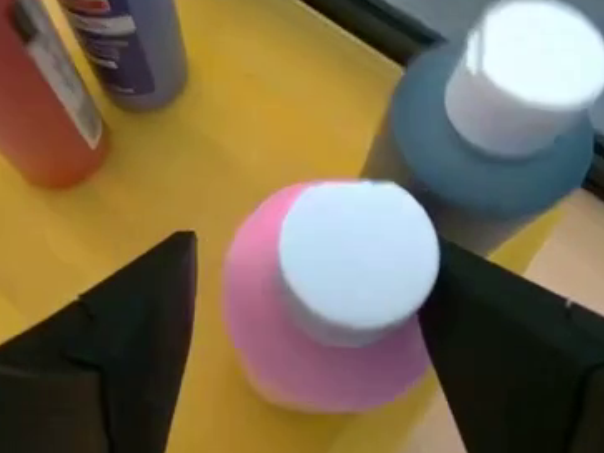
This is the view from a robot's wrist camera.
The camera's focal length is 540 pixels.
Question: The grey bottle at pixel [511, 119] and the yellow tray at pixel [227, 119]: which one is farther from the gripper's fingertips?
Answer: The yellow tray.

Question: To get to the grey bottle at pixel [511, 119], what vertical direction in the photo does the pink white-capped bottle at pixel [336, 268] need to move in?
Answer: Up.

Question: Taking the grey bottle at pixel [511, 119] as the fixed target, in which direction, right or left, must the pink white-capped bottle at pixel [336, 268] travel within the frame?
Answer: Right.

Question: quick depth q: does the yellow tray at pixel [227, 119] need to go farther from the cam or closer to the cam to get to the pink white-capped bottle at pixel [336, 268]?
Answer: Closer.

